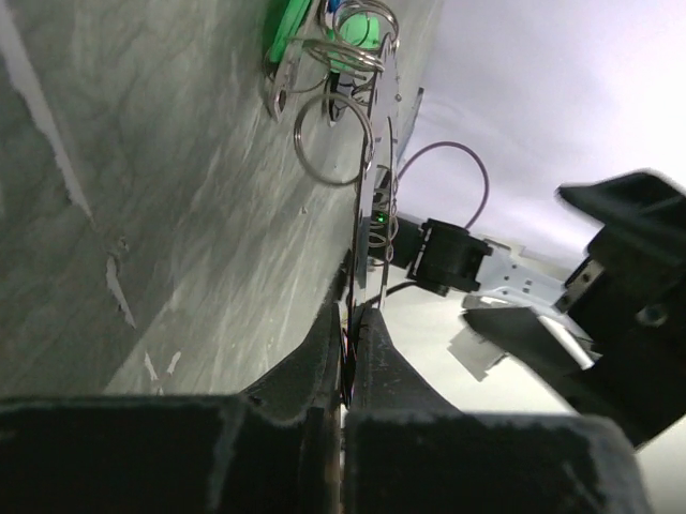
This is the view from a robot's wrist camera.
**If I'm looking through this camera, how far away is the spot at pixel 518,297? Report lengths in metres. Leave out the unit.**
0.564

**From the camera's viewpoint, is the spot at pixel 637,389 closer in than the spot at pixel 30,276?**
no

**Figure out whether the spot at pixel 115,129 or the spot at pixel 256,418 is nearer the camera.**
spot at pixel 256,418

**Report the depth value at the spot at pixel 132,122. Report lengths in metres. Leave out the unit.**
0.087

